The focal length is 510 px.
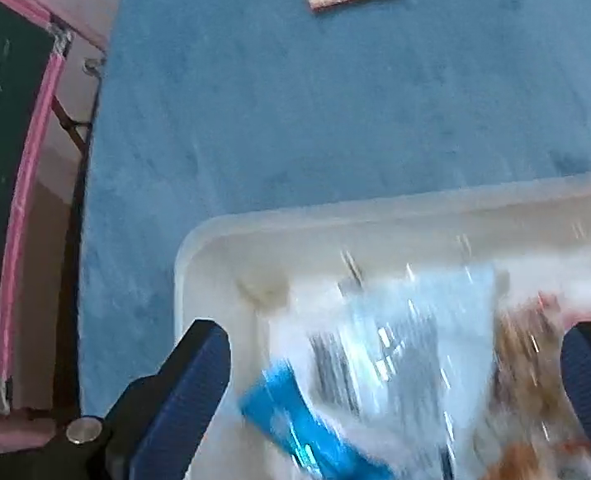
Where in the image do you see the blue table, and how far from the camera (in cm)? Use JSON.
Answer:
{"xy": [476, 82], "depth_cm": 30.0}

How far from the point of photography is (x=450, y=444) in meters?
0.20

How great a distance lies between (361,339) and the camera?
241 millimetres

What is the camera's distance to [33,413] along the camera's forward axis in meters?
0.79

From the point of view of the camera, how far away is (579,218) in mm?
218

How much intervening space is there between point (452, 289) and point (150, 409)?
17.8cm

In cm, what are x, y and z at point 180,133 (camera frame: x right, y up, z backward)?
(-8.3, 7.3, -34.7)

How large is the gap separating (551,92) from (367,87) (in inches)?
4.77

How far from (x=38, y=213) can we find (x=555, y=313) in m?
1.02

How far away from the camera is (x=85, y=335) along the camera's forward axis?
0.32 metres

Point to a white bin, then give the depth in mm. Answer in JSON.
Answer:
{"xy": [509, 206], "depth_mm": 202}

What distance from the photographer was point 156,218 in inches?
13.05

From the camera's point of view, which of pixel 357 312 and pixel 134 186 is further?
pixel 134 186

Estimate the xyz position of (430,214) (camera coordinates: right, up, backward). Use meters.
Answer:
(0.057, 0.010, -0.210)

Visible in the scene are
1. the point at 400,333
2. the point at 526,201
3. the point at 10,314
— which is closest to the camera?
the point at 526,201

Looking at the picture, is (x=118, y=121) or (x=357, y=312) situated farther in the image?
(x=118, y=121)

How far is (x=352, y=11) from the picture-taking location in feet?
1.12

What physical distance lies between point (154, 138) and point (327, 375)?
210mm

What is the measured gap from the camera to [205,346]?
0.11 metres
